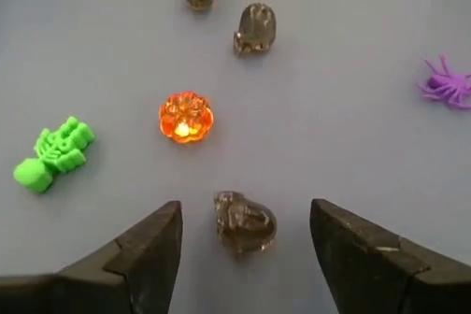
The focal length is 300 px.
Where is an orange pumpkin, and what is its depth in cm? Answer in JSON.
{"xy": [185, 111], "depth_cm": 13.1}
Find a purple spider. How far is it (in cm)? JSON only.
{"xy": [449, 87], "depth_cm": 14.0}
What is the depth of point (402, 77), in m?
0.146
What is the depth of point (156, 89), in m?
0.149
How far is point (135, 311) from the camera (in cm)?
6.4
